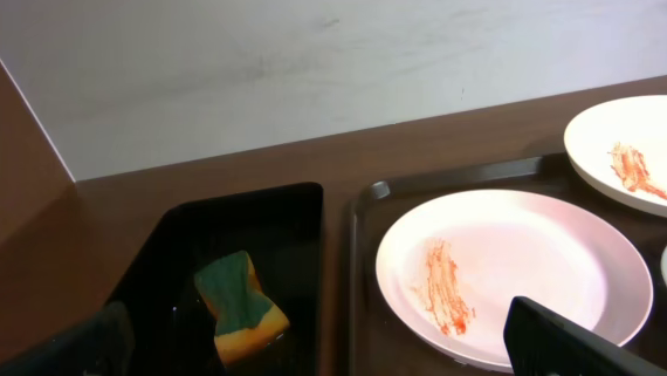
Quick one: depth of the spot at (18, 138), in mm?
About 601 millimetres
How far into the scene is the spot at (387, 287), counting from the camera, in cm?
About 30.5 centimetres
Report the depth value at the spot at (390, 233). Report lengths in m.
About 0.348 metres
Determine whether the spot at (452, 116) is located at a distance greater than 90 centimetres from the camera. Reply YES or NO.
NO
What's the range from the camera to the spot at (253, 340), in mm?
About 281 millimetres
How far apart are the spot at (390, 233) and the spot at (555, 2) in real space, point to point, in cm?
About 42.0 centimetres
